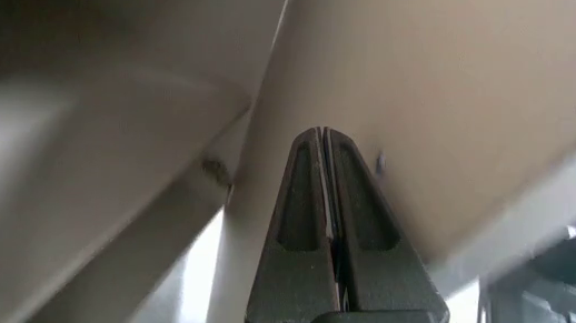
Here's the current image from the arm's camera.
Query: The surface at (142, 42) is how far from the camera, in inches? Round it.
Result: 20
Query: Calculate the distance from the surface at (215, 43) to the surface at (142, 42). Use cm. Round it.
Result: 11
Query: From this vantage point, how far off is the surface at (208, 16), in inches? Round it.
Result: 18
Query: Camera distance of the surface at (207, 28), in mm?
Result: 474
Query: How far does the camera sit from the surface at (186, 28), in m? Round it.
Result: 0.48
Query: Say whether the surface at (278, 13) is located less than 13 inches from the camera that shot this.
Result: no
